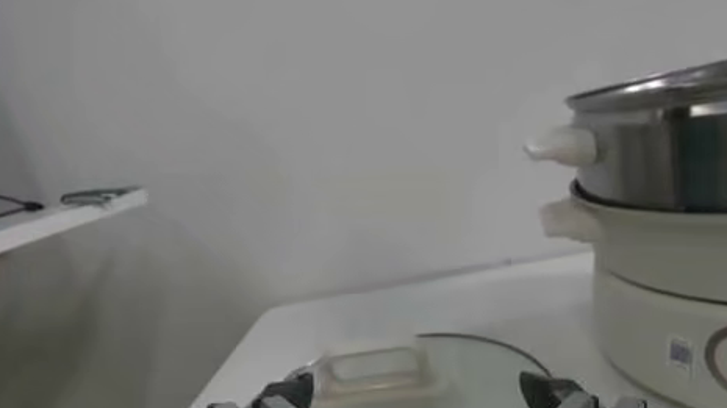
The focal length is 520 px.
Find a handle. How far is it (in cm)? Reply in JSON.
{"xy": [568, 146], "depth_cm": 37.0}
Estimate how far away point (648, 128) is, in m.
0.306
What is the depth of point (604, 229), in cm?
37.1
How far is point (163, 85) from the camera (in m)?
0.692
